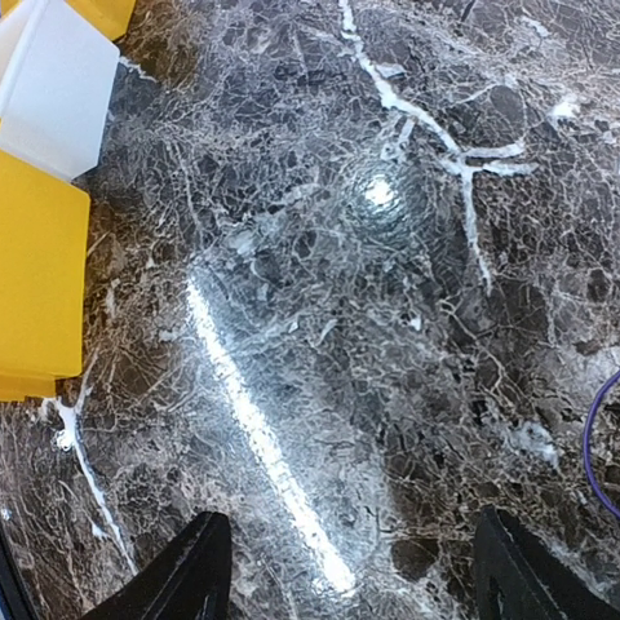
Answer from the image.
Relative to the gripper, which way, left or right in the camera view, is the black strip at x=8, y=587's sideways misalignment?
Left.
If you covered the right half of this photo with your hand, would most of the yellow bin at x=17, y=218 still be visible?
Yes.
